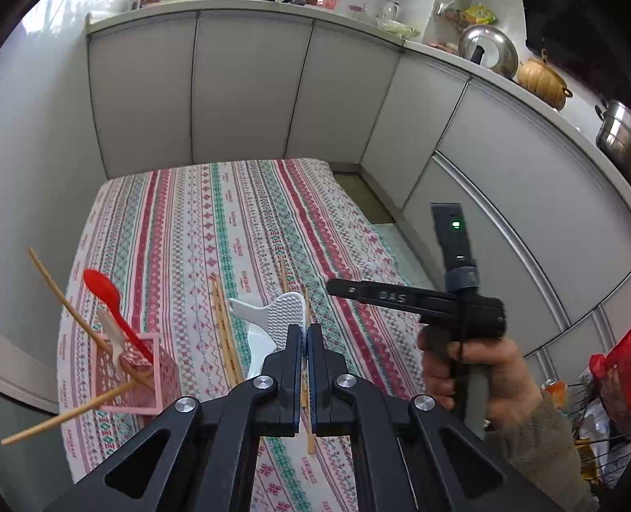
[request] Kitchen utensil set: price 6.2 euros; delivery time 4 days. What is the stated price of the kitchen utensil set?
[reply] 6.2 euros
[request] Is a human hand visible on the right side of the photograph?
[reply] Yes, a hand is gripping a black device on the right side.
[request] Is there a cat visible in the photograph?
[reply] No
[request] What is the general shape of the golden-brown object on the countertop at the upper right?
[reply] Rounded, like a pumpkin
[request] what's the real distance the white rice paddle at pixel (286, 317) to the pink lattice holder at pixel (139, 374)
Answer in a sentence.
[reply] The estimated distance from the pink lattice holder at pixel (139, 374) to the white rice paddle at pixel (286, 317) is 7.9 inches.
